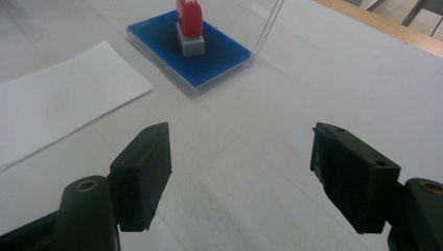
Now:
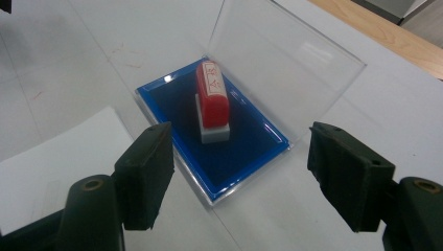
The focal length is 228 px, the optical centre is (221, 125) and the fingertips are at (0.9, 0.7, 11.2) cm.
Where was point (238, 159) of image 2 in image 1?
[213, 63]
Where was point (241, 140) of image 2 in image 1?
[214, 53]
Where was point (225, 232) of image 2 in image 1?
[206, 111]
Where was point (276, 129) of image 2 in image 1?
[239, 44]
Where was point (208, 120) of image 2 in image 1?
[187, 28]
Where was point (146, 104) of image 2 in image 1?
[136, 36]
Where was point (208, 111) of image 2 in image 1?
[186, 18]
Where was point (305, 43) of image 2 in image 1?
out of view
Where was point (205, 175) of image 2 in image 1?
[187, 73]
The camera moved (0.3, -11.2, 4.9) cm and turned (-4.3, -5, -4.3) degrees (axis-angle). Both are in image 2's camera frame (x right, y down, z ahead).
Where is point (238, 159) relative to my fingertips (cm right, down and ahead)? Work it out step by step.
In image 1: (213, 63)
Lens distortion: small
Corrected for the turn = (213, 63) rotated by (4.3, 5, 4.3) degrees = (238, 44)
Parallax in y = 44 − 159 = -115 px
Pixels from centre = 44 − 125 = -81 px
Depth = (focal length × move down − pixels from centre × move ahead) ÷ parallax = (228 × (-11.2) − (-81) × 4.9) ÷ (-115) = (-2553.6 − (-396.9)) ÷ (-115) = -2156.7 ÷ (-115) = 18.8 cm
Right of the camera = (x − centre x) × depth ÷ focal length = (238 − 221) × 18.8 ÷ 228 = 1.4 cm
Down from the camera = (y − centre y) × depth ÷ focal length = (159 − 125) × 18.8 ÷ 228 = 2.8 cm
Offset = (right, down, depth) − fingertips = (1.4, 2.8, 18.8) − (0.9, 0.7, 11.2) = (0.5, 2.1, 7.6) cm
Between the fingers? no
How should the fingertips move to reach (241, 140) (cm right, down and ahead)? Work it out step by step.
In image 1: (214, 53)
Lens distortion: small
Corrected for the turn = (214, 53) rotated by (4.3, 5, 4.3) degrees = (240, 34)
Parallax in y = 34 − 140 = -106 px
Pixels from centre = 34 − 125 = -91 px
Depth = (focal length × move down − pixels from centre × move ahead) ÷ parallax = (228 × (-11.2) − (-91) × 4.9) ÷ (-106) = (-2553.6 − (-445.9)) ÷ (-106) = -2107.7 ÷ (-106) = 19.9 cm
Right of the camera = (x − centre x) × depth ÷ focal length = (241 − 221) × 19.9 ÷ 228 = 1.7 cm
Down from the camera = (y − centre y) × depth ÷ focal length = (140 − 125) × 19.9 ÷ 228 = 1.3 cm
Offset = (right, down, depth) − fingertips = (1.7, 1.3, 19.9) − (0.9, 0.7, 11.2) = (0.8, 0.6, 8.7) cm
Between the fingers? no
